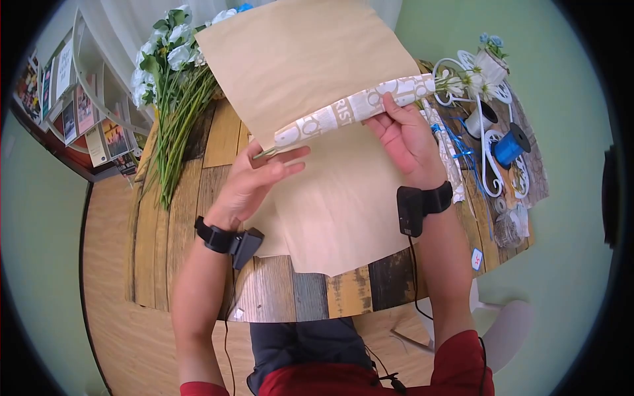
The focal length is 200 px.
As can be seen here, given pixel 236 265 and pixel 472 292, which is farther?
pixel 472 292

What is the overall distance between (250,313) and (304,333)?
23.0cm

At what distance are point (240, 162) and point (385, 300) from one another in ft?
1.10

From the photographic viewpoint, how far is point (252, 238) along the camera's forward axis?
0.950ft

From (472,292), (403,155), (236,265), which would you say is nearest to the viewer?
(403,155)

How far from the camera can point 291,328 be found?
1.644 feet

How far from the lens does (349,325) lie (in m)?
0.44

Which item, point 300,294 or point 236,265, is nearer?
point 236,265

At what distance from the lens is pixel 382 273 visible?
0.34m

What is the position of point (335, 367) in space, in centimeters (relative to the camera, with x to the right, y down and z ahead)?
(6.9, 43.1, 37.3)

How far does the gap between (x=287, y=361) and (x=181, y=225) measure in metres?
0.44

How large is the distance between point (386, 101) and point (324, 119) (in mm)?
93

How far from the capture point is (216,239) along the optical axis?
0.866 feet

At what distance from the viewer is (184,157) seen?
0.43 metres

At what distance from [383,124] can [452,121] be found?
40.4 cm

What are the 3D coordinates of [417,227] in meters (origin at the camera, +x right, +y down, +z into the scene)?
(0.147, 0.042, 0.243)

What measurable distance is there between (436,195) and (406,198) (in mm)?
53

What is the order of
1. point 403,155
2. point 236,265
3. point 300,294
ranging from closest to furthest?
point 403,155 < point 236,265 < point 300,294

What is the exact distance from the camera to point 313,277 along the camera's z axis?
0.34 m

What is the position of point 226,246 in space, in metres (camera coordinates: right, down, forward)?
(-0.121, 0.075, 0.280)

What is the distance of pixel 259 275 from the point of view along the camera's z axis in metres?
0.34

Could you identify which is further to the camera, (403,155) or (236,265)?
(236,265)

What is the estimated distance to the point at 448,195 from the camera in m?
0.23
